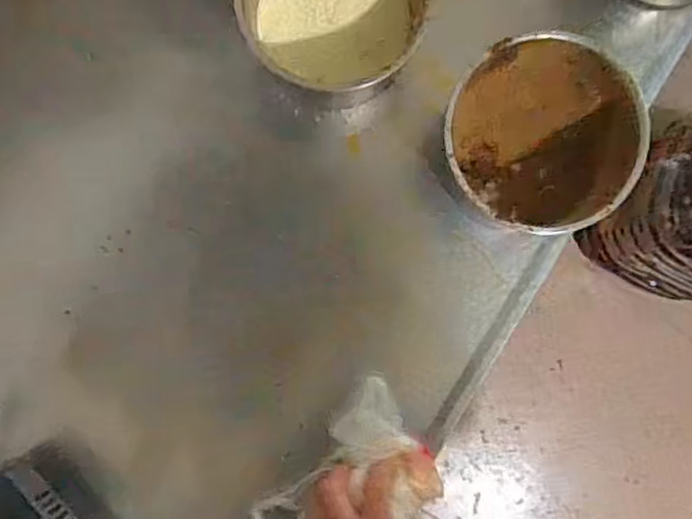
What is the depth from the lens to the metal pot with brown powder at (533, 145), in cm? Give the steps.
Edge pixels: (442, 133), (649, 133)
Physical span across the view ≈ 17.5 cm
Span in the image = 649 - 442 = 207 px
Focal length ≈ 640 px
Depth = focal length · physical span / span in the image = 640 · 17.5 / 207 = 54.1 cm
